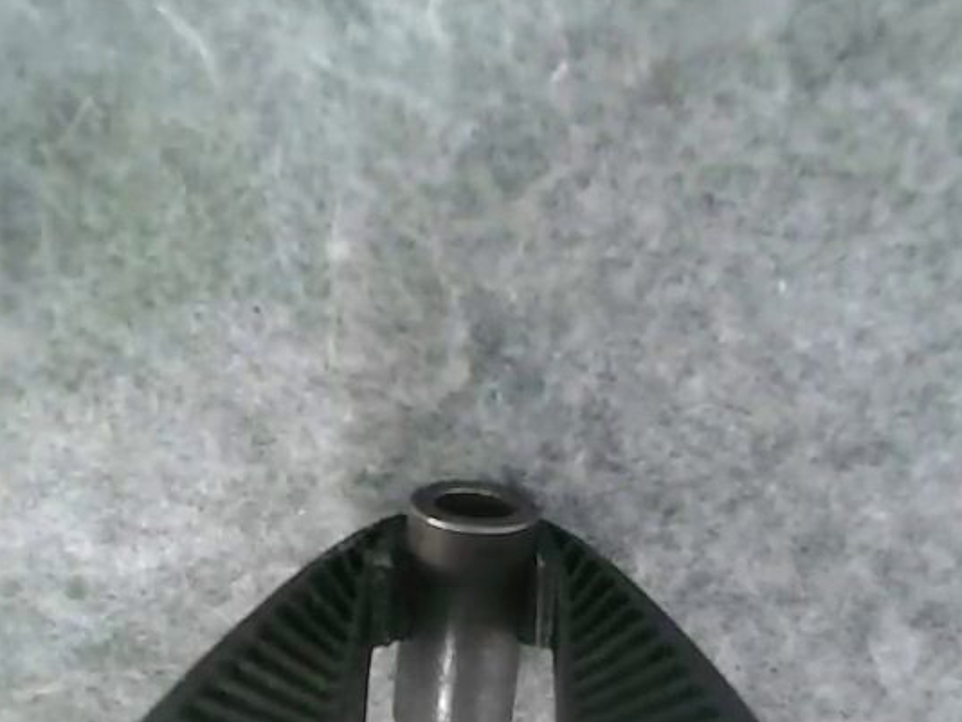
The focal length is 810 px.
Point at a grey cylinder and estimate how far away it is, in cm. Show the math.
Pixel: (469, 530)
Edge pixels: (411, 610), (518, 621)
Apparent span = sqrt((518 - 411)^2 + (621 - 610)^2) = 108 px
Real span ≈ 1.5 cm
Depth = focal length * real span / apparent span = 810 * 1.5 / 108 = 11.2 cm
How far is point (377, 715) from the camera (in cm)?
13.2
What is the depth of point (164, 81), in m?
0.106
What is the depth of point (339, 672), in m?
0.094
